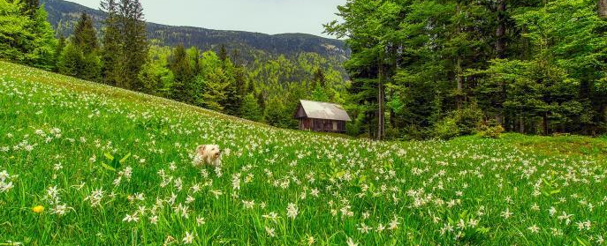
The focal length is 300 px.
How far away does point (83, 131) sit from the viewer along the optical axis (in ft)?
23.2

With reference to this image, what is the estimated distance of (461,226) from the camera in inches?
104

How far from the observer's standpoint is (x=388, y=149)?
12.2 m

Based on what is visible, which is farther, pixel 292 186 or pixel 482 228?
pixel 292 186

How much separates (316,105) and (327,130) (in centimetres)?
685

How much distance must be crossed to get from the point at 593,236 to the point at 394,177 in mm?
2939

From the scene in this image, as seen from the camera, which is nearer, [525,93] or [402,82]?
[525,93]

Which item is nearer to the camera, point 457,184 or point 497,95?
point 457,184

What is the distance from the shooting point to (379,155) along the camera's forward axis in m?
9.05

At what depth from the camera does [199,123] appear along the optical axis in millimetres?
14756

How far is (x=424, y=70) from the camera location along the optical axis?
1585 inches

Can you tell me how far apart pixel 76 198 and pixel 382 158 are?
7181 mm

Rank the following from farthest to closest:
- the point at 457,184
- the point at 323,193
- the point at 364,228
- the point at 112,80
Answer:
the point at 112,80 > the point at 457,184 > the point at 323,193 > the point at 364,228

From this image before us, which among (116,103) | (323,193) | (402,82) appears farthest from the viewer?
(402,82)

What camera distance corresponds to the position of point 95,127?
310 inches

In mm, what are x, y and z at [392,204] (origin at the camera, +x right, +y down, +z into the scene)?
(1119, 1020, 3830)

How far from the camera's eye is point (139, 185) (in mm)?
3849

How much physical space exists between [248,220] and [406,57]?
44.1 m

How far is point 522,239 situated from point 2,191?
4792 millimetres

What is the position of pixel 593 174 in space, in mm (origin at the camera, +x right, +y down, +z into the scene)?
(8454, 1495, 8995)

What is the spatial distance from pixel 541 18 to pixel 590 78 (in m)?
6.66

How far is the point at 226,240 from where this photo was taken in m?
2.32

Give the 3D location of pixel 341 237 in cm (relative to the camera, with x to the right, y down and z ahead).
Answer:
(33, 99, 263)
